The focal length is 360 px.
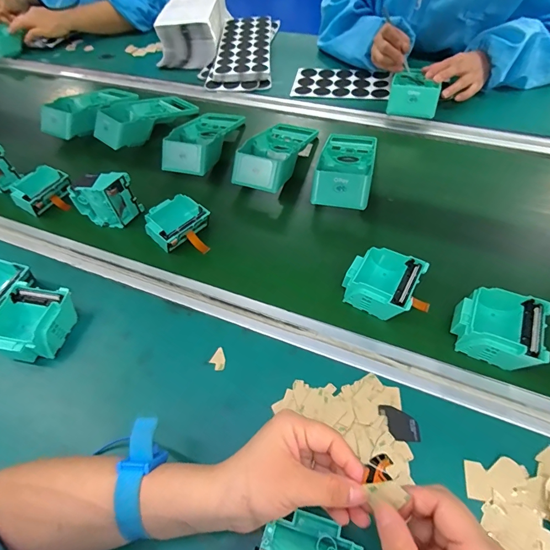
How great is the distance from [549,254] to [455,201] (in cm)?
14.0

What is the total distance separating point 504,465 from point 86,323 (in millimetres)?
463

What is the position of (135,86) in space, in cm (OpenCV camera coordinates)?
(-31.3, -42.0, 80.5)

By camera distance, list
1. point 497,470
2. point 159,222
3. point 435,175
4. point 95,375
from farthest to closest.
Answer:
point 435,175 → point 159,222 → point 95,375 → point 497,470

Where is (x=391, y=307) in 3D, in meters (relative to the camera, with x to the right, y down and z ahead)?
(0.127, 0.035, 0.393)

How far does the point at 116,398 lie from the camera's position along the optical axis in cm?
37.9

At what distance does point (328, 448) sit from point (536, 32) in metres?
0.744

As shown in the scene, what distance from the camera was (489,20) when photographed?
2.195 ft

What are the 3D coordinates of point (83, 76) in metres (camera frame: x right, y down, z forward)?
(-0.460, -0.476, 0.865)

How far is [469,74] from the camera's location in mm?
619

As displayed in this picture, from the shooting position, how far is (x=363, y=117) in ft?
2.159

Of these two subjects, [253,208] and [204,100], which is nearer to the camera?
[253,208]

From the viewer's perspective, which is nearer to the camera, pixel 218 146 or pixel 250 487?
pixel 250 487

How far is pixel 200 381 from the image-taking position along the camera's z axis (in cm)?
38.5

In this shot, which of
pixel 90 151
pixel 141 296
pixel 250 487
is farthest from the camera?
pixel 90 151

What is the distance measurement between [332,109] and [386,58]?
0.125 m

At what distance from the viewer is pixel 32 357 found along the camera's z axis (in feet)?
1.339

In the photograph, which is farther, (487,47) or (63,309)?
(487,47)

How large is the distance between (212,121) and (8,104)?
0.621 m

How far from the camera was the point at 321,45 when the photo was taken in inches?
31.10

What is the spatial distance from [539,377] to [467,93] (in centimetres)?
49.1

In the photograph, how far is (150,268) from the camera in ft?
1.595

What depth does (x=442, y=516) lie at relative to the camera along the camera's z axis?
0.215m
